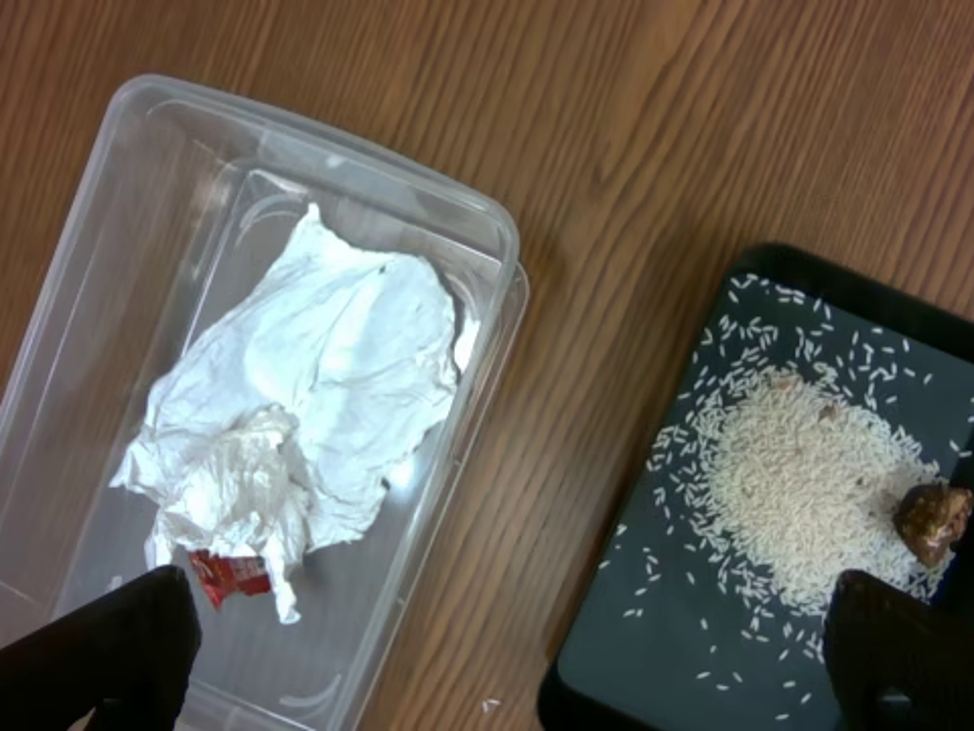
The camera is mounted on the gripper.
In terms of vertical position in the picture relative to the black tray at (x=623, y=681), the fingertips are further up.
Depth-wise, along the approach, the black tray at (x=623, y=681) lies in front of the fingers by 7 in.
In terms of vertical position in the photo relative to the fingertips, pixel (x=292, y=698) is further down.
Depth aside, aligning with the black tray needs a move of 2 in right and 9 in down.
